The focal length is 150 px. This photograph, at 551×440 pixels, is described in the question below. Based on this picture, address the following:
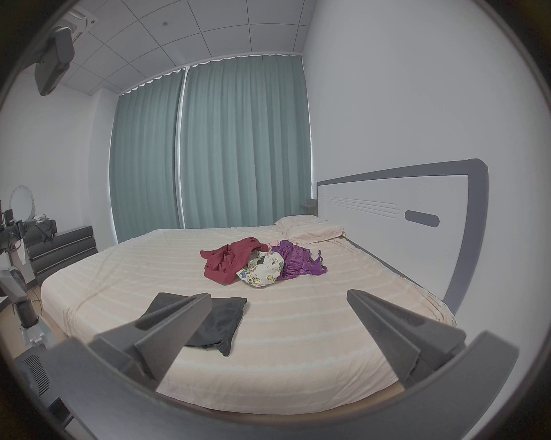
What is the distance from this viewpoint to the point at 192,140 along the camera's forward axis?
1687 millimetres

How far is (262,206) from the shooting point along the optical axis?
192.0 cm

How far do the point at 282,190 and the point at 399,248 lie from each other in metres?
1.559

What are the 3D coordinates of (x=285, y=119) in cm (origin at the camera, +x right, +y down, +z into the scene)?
(13.6, -131.7, 170.1)

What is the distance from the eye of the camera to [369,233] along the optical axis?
28.73 inches

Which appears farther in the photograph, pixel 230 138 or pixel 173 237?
pixel 230 138

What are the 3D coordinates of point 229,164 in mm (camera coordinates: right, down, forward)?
(-587, -712, 1784)

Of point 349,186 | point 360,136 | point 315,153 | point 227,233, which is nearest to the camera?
point 360,136

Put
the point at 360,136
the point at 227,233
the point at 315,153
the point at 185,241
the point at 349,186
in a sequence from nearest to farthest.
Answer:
the point at 360,136, the point at 349,186, the point at 185,241, the point at 227,233, the point at 315,153

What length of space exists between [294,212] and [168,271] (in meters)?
1.639

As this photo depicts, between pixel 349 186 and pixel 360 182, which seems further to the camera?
pixel 349 186

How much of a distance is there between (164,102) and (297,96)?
1.956 metres

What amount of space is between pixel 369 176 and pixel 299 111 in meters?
1.562

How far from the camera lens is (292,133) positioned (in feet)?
5.726

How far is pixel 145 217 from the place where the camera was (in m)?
1.854

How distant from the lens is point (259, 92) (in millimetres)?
1608

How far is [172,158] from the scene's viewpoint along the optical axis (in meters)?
1.715

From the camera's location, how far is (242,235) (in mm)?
1266

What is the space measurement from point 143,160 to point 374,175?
9.071 feet

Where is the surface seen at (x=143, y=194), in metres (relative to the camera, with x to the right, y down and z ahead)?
(-1.999, -0.399, 1.781)

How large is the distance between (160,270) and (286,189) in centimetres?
163.4

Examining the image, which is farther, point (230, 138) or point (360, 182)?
point (230, 138)

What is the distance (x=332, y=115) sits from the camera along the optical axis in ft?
3.526
